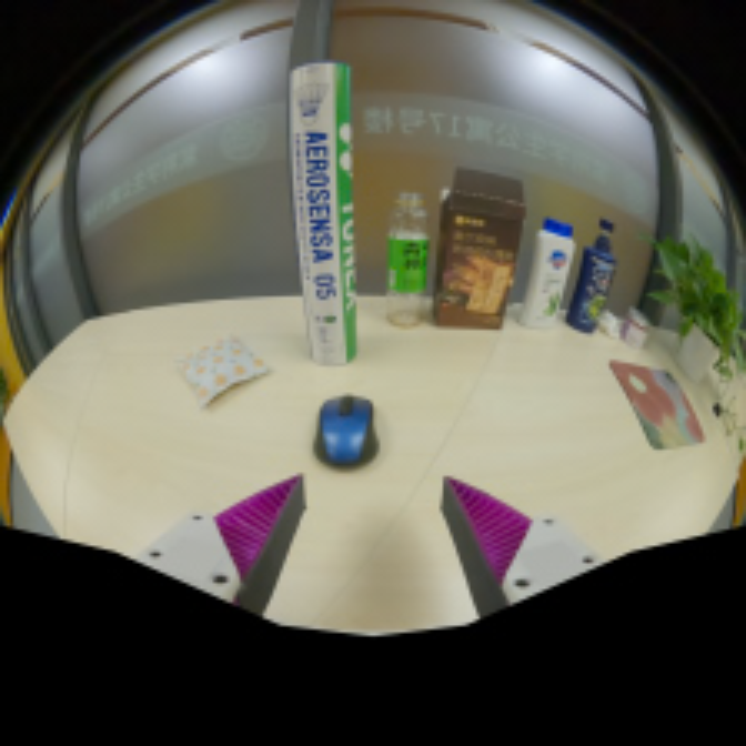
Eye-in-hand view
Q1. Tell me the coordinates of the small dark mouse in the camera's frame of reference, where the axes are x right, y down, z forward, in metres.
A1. (-0.026, 0.059, 0.257)

